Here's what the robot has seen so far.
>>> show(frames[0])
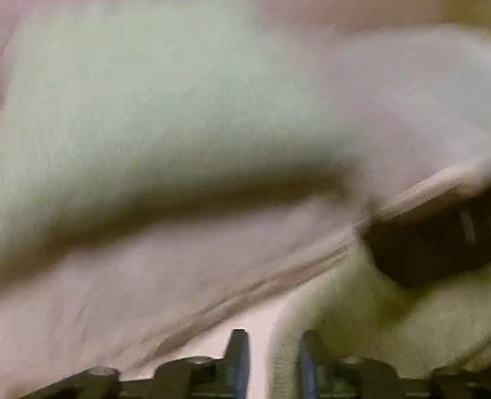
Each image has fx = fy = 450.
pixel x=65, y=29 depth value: 0.489 m
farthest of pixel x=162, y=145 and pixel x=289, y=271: Pixel x=289, y=271
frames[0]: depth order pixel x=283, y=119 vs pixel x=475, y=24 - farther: Pixel x=475, y=24
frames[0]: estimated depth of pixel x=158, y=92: 0.416 m
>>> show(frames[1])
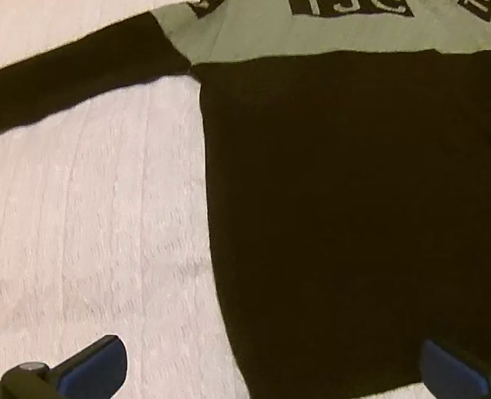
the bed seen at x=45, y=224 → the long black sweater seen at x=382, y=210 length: 0.318 m
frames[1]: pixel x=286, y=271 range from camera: 0.372 m
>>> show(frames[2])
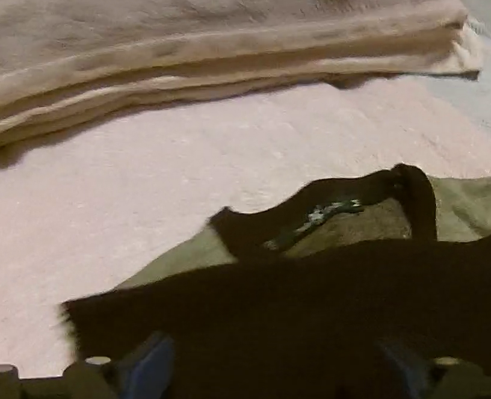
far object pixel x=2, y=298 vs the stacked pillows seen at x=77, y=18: The stacked pillows seen at x=77, y=18
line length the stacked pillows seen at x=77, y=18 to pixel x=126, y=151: 0.103 m
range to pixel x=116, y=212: 0.275 m
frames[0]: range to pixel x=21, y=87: 0.428 m
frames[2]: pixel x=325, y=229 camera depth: 0.243 m
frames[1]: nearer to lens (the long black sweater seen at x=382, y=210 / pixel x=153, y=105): The long black sweater seen at x=382, y=210
